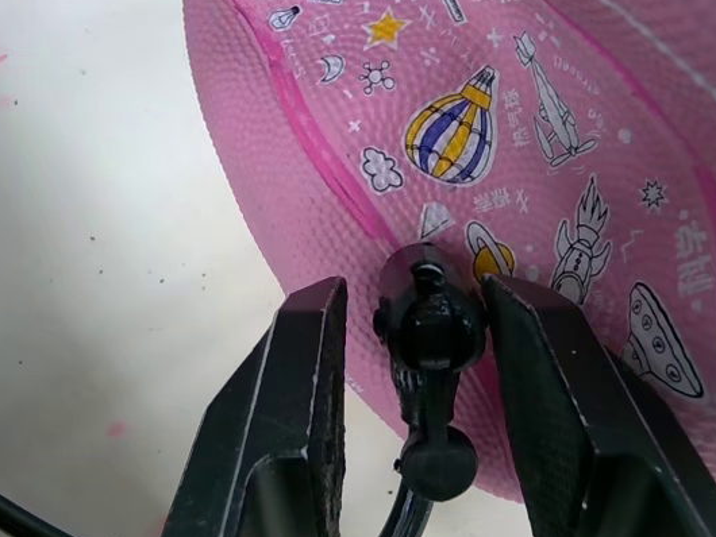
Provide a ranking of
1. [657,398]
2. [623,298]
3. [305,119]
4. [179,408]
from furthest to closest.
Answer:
[179,408] > [305,119] > [623,298] > [657,398]

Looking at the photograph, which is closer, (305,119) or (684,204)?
(684,204)

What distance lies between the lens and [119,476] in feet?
0.61

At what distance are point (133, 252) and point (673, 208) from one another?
0.19 m

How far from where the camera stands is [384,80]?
0.11m

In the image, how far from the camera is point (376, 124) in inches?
4.25

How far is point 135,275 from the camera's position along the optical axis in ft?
0.68

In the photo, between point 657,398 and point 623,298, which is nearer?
point 657,398

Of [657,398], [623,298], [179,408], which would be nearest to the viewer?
[657,398]

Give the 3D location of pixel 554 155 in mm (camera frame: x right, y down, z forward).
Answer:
(36, -21, 97)

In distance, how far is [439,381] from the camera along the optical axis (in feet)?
0.29

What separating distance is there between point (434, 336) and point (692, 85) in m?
0.05

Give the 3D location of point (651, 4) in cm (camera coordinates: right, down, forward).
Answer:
(3.7, -3.3, 6.5)

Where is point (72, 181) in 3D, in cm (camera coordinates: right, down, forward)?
(-12.0, -3.7, 22.2)

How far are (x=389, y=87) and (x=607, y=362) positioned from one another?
68mm

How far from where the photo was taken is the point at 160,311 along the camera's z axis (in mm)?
204

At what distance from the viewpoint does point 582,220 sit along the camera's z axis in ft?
0.31

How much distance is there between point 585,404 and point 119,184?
0.21 m

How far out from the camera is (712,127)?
67 mm

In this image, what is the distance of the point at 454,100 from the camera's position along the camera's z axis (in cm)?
10.5

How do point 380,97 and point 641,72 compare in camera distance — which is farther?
point 380,97

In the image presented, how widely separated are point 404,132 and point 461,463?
0.209 ft

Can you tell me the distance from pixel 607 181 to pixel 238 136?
0.08 m
